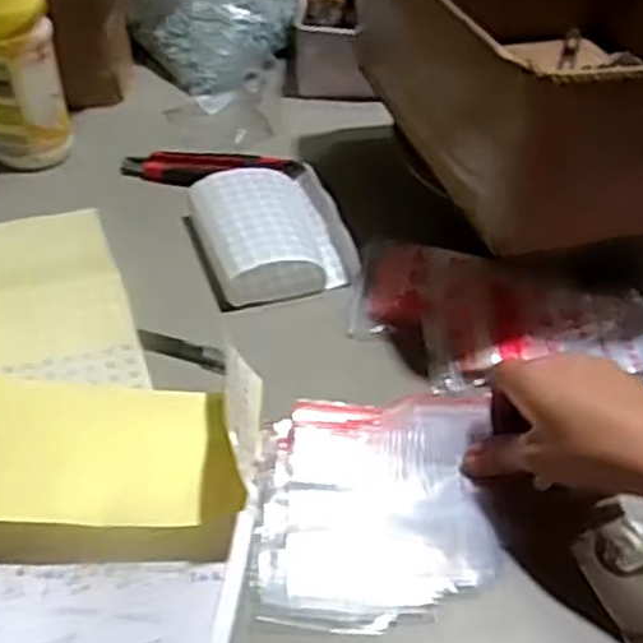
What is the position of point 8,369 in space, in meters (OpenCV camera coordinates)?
(-0.194, 0.031, 0.529)

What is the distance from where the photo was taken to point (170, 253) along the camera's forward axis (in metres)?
0.636

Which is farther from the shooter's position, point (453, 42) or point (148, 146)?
point (148, 146)

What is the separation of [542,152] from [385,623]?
0.910 feet

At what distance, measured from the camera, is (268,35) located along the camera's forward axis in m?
0.842

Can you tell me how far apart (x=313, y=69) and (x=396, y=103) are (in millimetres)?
221

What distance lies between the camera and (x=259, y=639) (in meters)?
0.396

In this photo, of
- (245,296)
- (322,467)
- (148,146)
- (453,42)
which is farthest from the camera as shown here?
(148,146)

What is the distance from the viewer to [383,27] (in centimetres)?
63.9

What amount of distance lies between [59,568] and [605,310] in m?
0.392

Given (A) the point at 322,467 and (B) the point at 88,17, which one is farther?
(B) the point at 88,17

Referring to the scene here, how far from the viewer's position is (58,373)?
0.533m

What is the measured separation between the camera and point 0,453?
45.8 cm

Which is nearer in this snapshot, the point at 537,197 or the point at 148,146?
the point at 537,197

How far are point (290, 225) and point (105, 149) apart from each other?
8.64 inches

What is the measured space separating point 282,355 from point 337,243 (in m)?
0.116

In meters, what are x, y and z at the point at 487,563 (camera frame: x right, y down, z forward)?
(0.090, 0.130, 0.433)

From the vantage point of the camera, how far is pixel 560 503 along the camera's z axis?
47.4 cm

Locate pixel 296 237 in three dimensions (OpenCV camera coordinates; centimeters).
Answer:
(-1.7, -6.0, 60.9)

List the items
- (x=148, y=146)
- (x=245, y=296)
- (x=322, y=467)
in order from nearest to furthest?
(x=322, y=467) < (x=245, y=296) < (x=148, y=146)

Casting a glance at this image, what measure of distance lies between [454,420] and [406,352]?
7.0 centimetres

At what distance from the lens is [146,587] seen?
412 mm

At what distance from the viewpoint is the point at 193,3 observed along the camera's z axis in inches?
32.97
